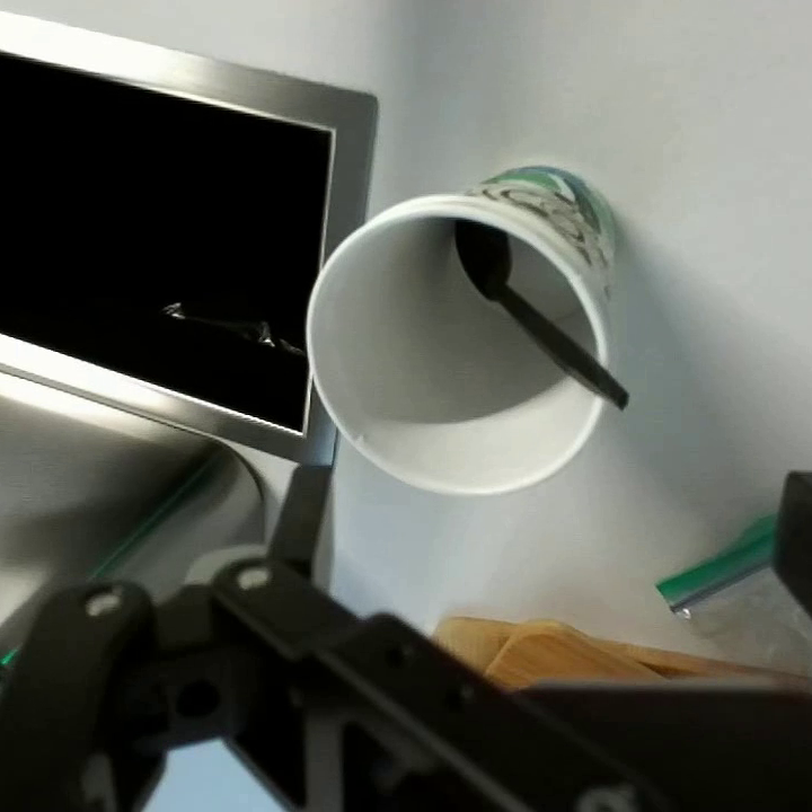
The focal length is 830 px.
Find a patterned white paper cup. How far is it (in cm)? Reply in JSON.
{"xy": [387, 350], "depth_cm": 27.7}
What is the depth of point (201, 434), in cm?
45.0
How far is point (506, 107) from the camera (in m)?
0.317
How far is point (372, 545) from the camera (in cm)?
44.5
